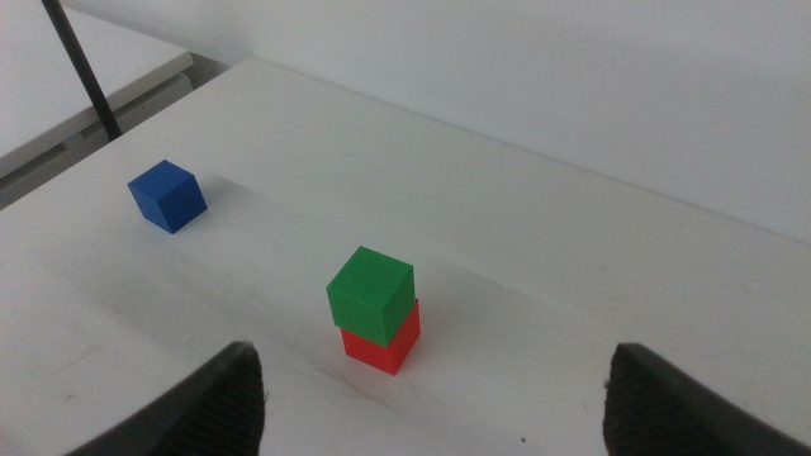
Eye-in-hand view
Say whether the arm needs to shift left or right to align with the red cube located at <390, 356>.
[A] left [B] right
A
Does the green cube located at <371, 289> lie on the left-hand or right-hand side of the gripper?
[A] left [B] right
A
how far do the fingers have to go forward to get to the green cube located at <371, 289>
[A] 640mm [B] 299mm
B
